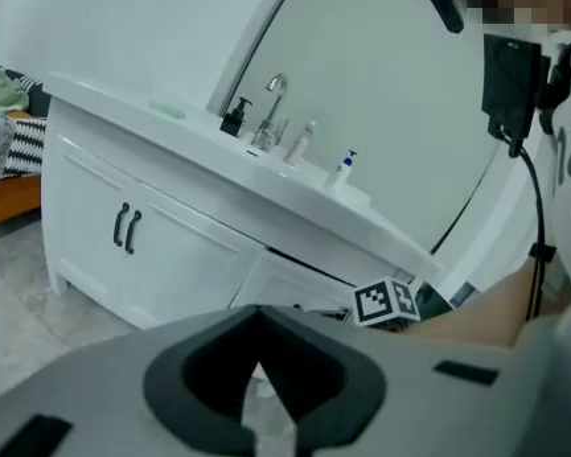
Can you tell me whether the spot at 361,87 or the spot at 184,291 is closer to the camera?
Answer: the spot at 184,291
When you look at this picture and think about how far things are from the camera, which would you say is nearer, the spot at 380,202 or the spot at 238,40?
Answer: the spot at 238,40
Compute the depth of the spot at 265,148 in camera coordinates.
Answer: 0.695 meters
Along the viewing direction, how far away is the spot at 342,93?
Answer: 0.825 meters
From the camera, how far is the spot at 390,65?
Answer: 0.760 meters
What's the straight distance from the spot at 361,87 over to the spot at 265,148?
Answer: 0.604 meters
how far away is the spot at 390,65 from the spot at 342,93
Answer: 0.306 meters
